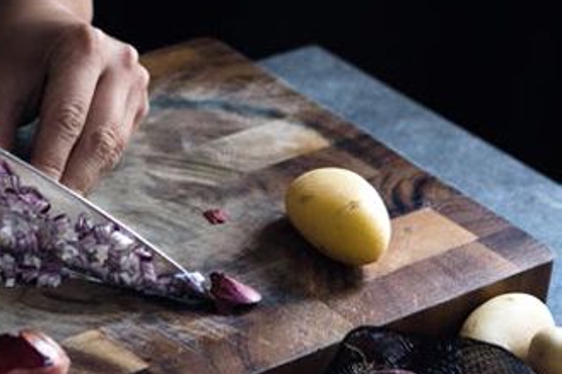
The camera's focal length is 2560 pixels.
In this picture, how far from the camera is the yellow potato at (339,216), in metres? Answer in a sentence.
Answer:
The camera sees the yellow potato at (339,216) at a depth of 1.069 m.
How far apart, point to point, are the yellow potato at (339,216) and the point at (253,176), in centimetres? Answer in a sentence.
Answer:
A straight line from the yellow potato at (339,216) to the point at (253,176) would be 8.4 cm long.
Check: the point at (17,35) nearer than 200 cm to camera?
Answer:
Yes
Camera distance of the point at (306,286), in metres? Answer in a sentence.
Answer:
Along the camera's viewing axis, the point at (306,286) is 1.065 m out.
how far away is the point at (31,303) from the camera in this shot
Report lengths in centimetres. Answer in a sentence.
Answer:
In camera coordinates, the point at (31,303) has a depth of 104.7 cm.
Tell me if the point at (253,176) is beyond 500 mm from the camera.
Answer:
Yes
